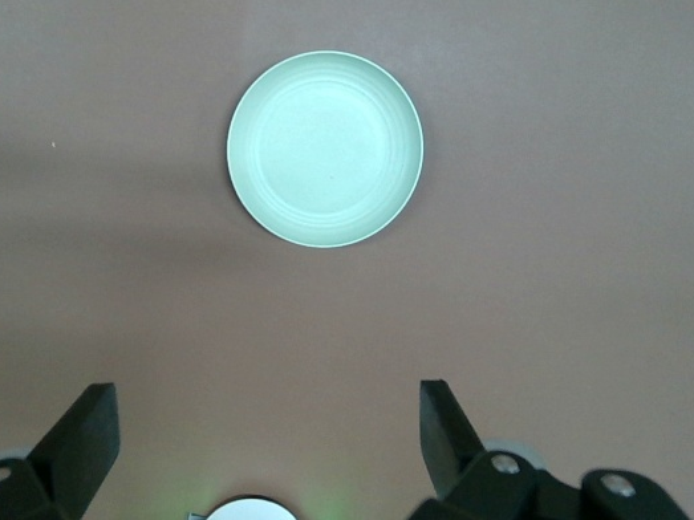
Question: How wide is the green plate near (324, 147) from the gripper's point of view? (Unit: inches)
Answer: 8.9 inches.

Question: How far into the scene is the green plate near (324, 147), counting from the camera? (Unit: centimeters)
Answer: 60.2 centimeters.

